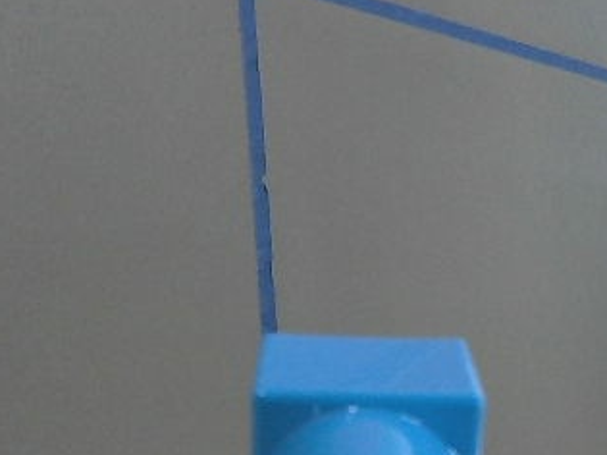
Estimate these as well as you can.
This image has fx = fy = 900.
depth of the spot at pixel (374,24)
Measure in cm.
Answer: ~49 cm
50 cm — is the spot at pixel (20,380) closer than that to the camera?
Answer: Yep
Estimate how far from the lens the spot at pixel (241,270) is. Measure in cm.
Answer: ~40 cm
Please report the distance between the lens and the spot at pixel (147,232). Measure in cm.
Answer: ~37 cm
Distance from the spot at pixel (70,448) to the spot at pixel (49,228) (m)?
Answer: ~0.08 m
